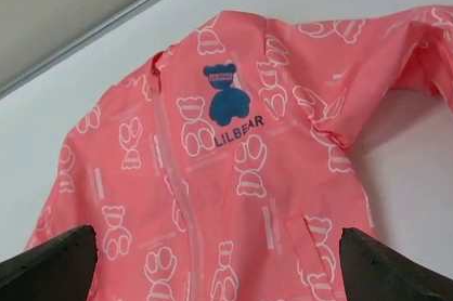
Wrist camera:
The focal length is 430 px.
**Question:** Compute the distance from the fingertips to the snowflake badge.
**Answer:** not found

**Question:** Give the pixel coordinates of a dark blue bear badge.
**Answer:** 221,93

